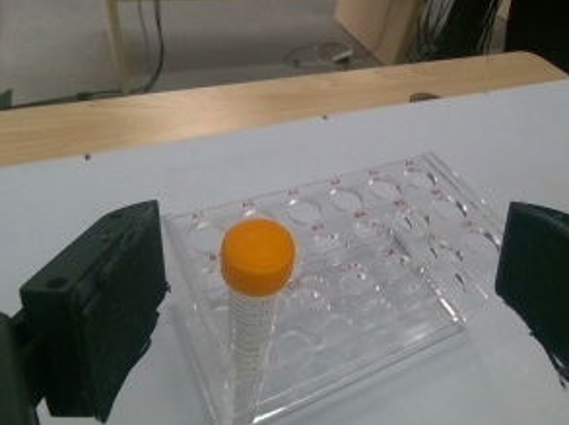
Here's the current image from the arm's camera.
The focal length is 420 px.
Not the length, the width: how wide is the orange cap (cm)? Reply in plain English. 2.0 centimetres wide.
How far is the orange cap from me, looking through this camera (cm)? Reply in plain English. Estimated at 11.9 centimetres.
